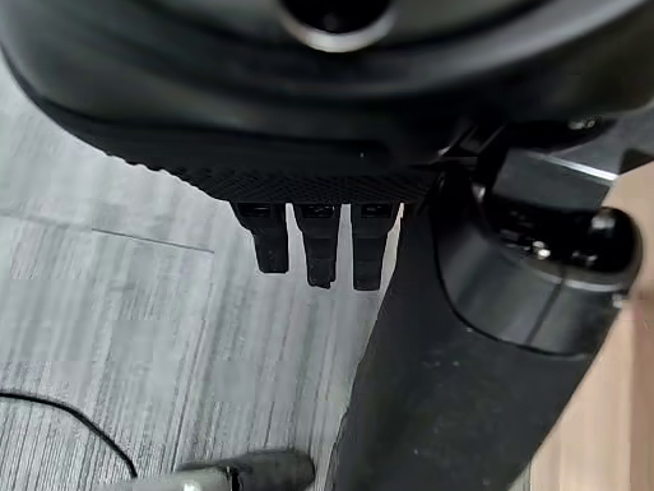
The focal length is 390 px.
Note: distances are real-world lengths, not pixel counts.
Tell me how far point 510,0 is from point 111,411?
61.8cm

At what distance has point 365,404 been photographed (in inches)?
2.85

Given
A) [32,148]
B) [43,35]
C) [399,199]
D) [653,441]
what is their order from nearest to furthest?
1. [43,35]
2. [399,199]
3. [653,441]
4. [32,148]

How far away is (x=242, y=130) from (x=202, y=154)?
0.01 m

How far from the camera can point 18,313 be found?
21.43 inches

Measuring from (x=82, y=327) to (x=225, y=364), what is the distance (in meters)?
0.20

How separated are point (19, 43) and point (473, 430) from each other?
85 mm

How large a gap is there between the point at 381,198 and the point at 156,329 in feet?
1.75

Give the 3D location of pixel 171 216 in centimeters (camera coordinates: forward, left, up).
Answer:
(59.0, 22.8, 4.2)

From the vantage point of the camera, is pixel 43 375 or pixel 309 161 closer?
pixel 309 161

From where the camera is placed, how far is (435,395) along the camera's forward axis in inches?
2.30

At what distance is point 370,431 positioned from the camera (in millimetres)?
70

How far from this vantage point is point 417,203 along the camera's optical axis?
9.0 cm

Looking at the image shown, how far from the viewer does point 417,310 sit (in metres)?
0.06

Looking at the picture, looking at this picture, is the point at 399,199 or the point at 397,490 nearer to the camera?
the point at 397,490

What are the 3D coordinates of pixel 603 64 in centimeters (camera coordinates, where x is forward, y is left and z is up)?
(4.4, -3.2, 2.1)

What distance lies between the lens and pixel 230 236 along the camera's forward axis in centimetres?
58.8

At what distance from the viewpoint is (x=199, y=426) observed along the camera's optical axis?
52.0 cm

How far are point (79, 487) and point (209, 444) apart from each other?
16.5 centimetres

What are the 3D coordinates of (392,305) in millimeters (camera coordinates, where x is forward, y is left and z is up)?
(66, -11, -11)

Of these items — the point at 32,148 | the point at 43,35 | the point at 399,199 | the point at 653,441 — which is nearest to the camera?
the point at 43,35

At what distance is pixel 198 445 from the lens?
513 mm

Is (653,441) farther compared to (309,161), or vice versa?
(653,441)
